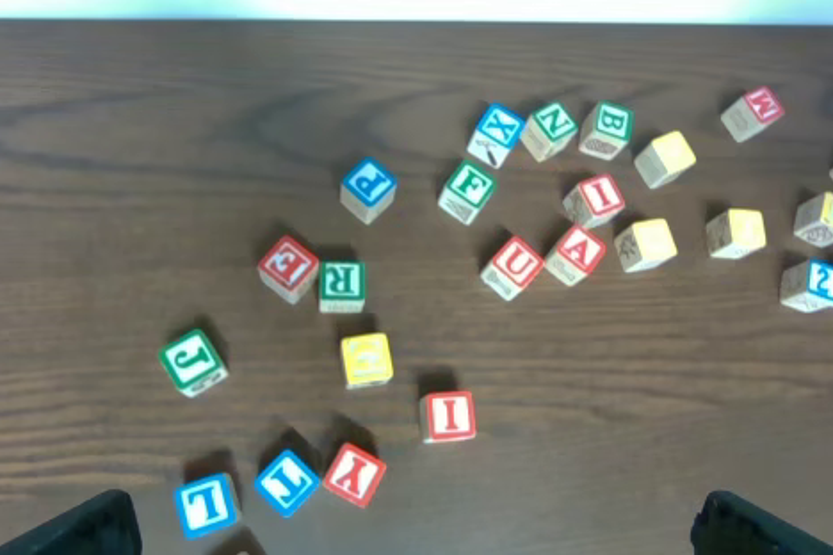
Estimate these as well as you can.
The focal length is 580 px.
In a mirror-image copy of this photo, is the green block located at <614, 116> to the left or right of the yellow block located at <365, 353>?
left
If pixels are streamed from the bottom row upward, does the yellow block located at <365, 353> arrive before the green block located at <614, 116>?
yes
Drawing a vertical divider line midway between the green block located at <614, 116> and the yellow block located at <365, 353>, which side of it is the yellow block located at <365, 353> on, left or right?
left
